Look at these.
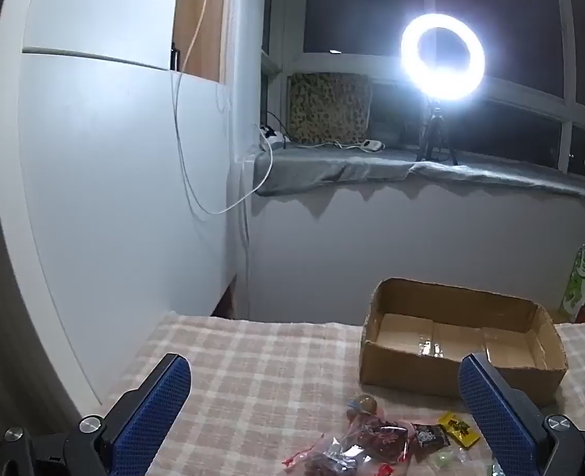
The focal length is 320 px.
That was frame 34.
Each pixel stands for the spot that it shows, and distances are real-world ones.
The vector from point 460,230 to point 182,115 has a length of 74cm.
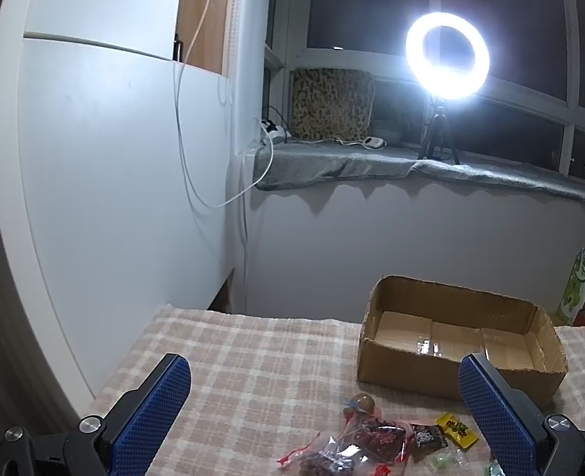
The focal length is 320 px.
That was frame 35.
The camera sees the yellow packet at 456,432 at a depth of 25cm.
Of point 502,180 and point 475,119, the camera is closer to point 502,180.
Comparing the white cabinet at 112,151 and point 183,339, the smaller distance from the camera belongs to the white cabinet at 112,151.
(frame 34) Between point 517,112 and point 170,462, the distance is 190cm.
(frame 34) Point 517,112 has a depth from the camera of 129cm.
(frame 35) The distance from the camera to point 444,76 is 75cm.
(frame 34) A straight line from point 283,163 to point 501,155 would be 128cm long.
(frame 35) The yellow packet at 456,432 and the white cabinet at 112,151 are 51cm apart.
